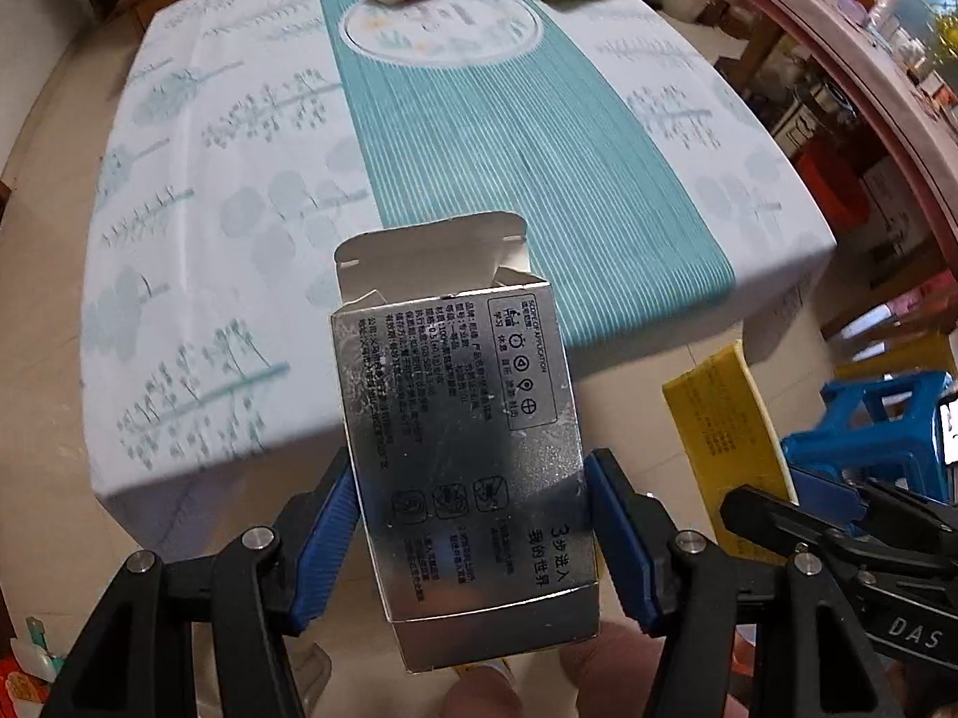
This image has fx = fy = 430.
<question>Wider than 3 cm? I mean the silver cardboard box near column 461, row 456.</question>
<answer>yes</answer>
<question>How far from the camera would you say the silver cardboard box near column 461, row 456 is (cm)? Leave out the unit.</question>
<answer>10.3</answer>
<question>distance from the table near column 208, row 172 to the silver cardboard box near column 461, row 456 (cm)? Leave out the unit.</question>
<answer>29.4</answer>
